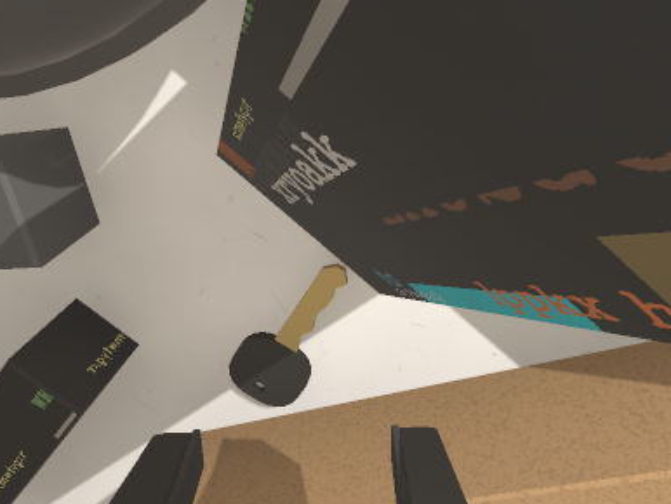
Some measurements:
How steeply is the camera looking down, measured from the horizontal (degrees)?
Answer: 60
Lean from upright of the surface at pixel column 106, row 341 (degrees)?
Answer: 0
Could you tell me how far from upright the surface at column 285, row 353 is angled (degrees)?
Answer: 86
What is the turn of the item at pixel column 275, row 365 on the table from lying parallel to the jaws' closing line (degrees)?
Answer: 58
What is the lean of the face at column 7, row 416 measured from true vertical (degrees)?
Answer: 90
